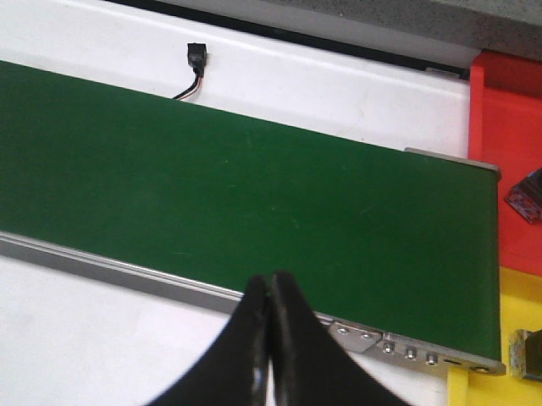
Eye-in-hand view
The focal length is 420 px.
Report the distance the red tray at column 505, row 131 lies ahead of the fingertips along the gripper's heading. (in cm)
34.4 cm

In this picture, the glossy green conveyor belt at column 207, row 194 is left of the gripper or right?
left

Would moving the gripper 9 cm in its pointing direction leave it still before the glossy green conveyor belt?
yes

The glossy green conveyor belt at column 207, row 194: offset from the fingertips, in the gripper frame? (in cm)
left by 5.1 cm, down by 4.2 cm, forward by 20.0 cm

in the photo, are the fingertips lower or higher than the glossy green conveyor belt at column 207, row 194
lower

